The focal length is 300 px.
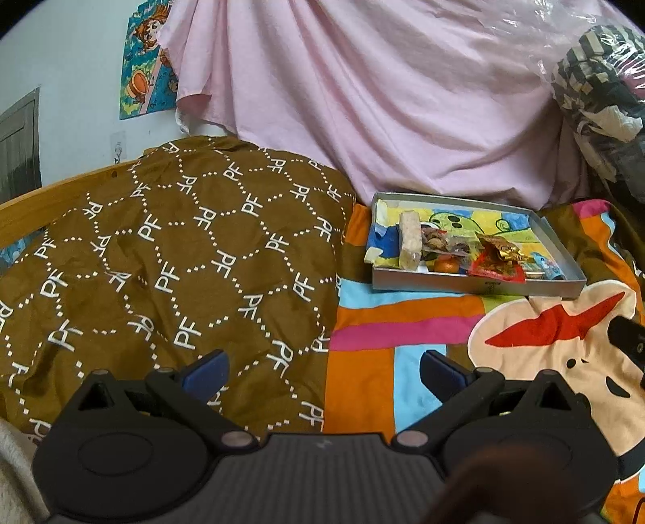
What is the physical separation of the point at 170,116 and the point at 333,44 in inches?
16.40

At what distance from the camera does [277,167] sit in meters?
0.444

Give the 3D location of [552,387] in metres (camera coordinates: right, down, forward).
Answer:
(0.074, 0.035, 0.072)

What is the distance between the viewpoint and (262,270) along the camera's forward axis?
34.7cm

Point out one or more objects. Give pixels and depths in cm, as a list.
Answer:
- pale wrapped bar (410,239): 39.0 cm
- shallow grey tray (475,285): 36.3 cm
- blue packet (545,266): 37.3 cm
- gold-and-red wrapper (500,251): 36.7 cm
- pink sheet (362,101): 50.2 cm

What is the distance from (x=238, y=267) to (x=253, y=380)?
0.490 feet

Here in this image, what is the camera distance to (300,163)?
0.458 metres

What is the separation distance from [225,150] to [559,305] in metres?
0.564

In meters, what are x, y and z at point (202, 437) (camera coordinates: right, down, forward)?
(-0.029, 0.038, 0.060)

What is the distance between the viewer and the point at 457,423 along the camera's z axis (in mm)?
64

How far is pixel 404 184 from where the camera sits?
0.543 metres

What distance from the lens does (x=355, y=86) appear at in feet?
1.651

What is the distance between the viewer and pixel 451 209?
1.793 feet

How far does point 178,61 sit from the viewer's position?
0.439m

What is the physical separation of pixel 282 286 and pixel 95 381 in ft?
0.835

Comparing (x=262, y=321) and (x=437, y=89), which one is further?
(x=437, y=89)

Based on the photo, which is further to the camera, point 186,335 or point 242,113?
point 242,113

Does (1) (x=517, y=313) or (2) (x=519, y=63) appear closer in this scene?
(1) (x=517, y=313)
